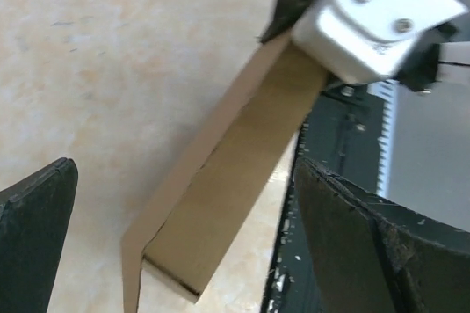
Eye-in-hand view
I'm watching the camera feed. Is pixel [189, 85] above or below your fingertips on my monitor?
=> above
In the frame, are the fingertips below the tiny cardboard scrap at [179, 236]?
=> no
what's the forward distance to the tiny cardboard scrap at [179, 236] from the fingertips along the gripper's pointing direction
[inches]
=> 0.8
